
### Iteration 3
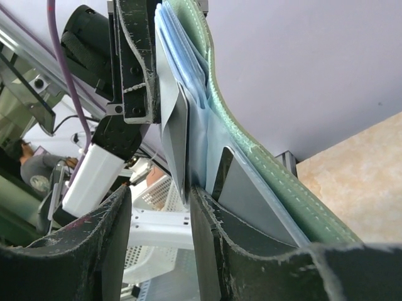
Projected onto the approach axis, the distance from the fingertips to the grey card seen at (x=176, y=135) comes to 7 millimeters.

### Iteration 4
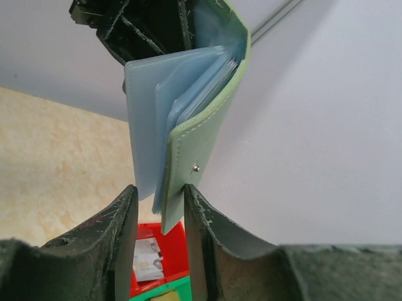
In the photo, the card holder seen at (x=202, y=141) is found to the right of the gripper.

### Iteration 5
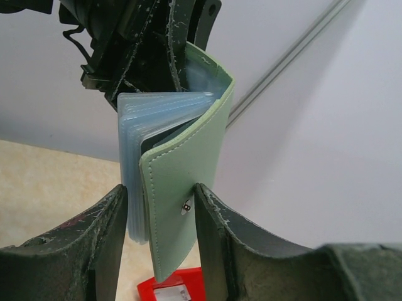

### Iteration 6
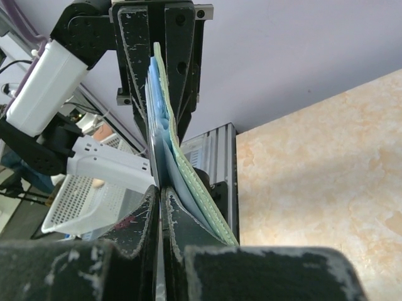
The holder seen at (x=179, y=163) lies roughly 28 millimeters from the fingertips.
